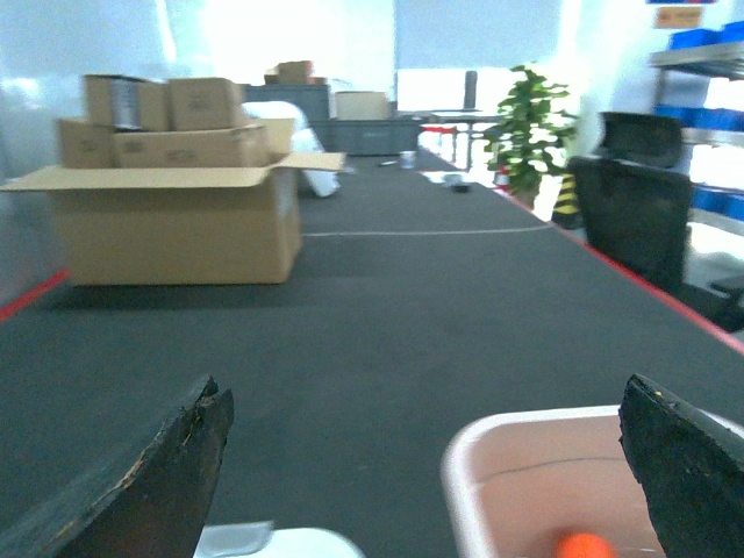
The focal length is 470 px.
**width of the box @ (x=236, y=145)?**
66 mm.

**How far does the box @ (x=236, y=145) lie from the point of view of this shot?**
925 mm.

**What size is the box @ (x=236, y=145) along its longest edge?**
302 mm.

